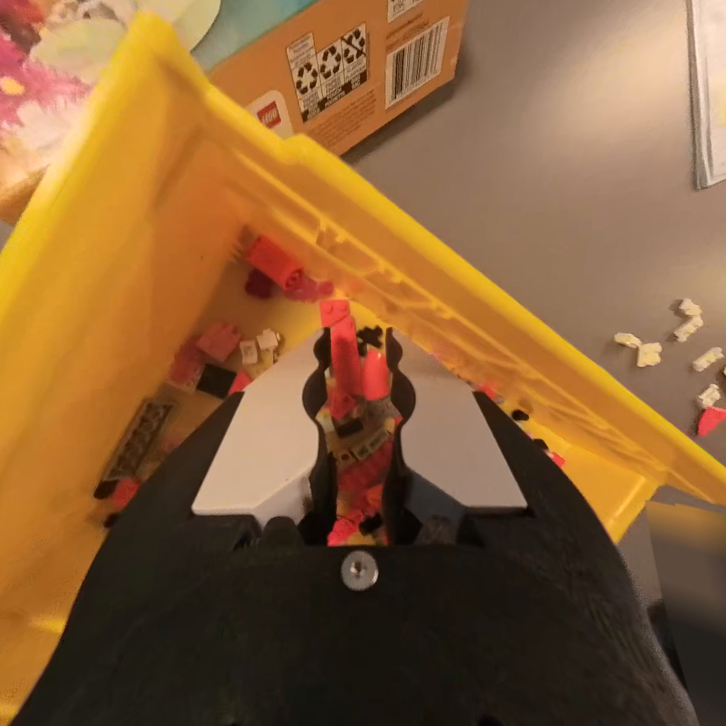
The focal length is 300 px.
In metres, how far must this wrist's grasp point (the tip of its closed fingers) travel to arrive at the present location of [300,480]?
0.095

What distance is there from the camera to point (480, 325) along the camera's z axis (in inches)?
4.13

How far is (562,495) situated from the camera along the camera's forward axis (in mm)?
66

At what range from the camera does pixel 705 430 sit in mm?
250

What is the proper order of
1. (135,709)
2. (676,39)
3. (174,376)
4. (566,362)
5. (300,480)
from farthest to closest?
1. (676,39)
2. (174,376)
3. (566,362)
4. (300,480)
5. (135,709)

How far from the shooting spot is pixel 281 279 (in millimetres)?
152

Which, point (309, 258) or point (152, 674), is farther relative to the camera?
point (309, 258)

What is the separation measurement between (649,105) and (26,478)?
36.4 centimetres

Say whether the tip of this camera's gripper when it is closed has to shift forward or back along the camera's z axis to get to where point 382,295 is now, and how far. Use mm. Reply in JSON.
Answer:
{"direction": "back", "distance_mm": 19}

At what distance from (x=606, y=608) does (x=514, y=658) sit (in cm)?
2.0

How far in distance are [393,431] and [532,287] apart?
0.130 m

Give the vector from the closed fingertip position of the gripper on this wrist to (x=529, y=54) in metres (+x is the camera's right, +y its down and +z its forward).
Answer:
(0.093, -0.157, 0.018)

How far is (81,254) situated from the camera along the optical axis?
0.072 metres

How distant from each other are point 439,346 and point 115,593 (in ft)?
0.494

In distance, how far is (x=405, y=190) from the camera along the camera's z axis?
17.1cm

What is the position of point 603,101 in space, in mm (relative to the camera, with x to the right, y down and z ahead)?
(146, -158, 184)

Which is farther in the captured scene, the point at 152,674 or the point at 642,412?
the point at 642,412

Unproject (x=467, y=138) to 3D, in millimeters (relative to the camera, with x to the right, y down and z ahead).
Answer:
(59, -127, 173)

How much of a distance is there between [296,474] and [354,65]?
0.490 ft

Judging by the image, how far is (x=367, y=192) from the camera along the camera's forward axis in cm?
7.3

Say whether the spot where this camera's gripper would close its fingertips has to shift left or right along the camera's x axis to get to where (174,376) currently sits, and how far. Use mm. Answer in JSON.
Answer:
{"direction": "left", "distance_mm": 98}

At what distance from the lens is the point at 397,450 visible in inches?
3.00

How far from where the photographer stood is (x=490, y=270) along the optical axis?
0.191m

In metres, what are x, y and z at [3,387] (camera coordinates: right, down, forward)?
(-0.086, 0.006, 0.073)

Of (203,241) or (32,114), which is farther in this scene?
(203,241)

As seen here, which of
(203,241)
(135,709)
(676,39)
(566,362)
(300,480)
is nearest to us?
(135,709)
